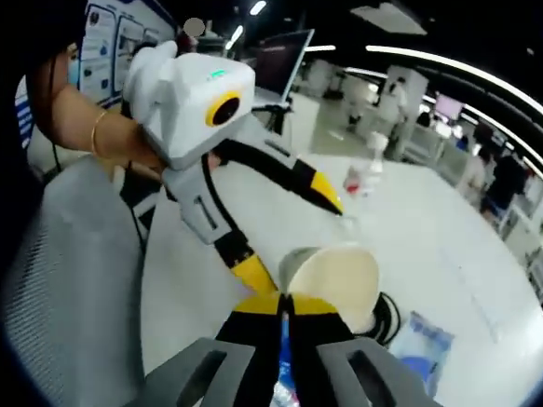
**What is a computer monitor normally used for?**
It is used to display images and text from a computer.

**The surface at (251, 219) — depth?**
342 mm

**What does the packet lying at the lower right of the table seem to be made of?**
Thin plastic

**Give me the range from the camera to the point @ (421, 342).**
162 mm

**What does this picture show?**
A hand-held gripper with yellow-tipped fingers is being used over a white table in a busy indoor workspace, with another gripper visible at the bottom edge.

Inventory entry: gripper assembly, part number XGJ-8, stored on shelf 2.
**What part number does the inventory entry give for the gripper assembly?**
The part number is XGJ-8.

